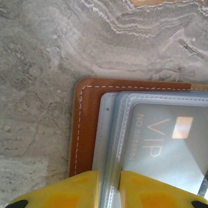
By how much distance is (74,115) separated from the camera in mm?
80

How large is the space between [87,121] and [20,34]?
0.040 m

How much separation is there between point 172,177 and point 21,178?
74 mm

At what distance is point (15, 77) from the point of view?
0.070 meters

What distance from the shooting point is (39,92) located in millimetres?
75

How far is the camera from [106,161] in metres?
0.089

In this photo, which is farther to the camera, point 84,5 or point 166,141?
point 166,141

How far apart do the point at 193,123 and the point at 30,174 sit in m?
0.078

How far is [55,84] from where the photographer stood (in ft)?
0.250

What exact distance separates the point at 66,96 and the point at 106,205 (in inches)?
2.29

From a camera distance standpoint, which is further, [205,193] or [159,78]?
[205,193]

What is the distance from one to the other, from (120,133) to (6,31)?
56mm

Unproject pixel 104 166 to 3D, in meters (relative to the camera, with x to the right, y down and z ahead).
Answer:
(0.000, 0.028, 0.090)

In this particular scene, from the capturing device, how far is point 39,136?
0.082 metres

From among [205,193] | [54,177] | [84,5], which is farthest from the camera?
[205,193]

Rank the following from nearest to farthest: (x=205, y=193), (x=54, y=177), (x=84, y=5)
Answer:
(x=84, y=5) < (x=54, y=177) < (x=205, y=193)

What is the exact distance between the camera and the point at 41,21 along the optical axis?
0.066 m

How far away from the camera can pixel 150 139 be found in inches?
3.52

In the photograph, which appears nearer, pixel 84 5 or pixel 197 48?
pixel 84 5

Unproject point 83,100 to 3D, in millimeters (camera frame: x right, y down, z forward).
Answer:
(-8, -2, 79)

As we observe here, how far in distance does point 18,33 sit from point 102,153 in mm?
56

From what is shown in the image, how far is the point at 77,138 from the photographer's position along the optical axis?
83mm

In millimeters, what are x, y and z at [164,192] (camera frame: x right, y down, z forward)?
(21, 31, 68)
